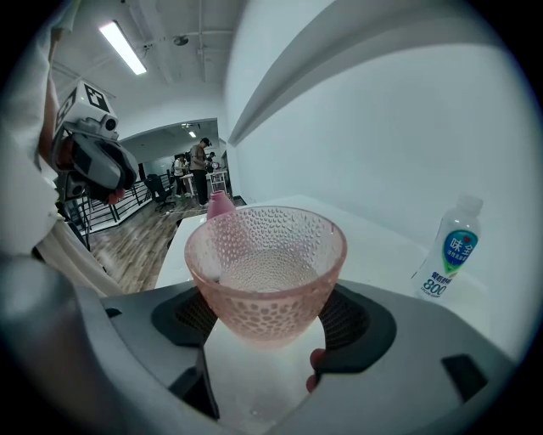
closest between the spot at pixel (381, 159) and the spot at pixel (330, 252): The spot at pixel (330, 252)
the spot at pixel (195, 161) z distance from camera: 2648 mm
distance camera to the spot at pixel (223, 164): 4177 mm
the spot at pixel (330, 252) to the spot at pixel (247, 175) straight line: 2234 mm
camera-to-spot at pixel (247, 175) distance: 2144 mm
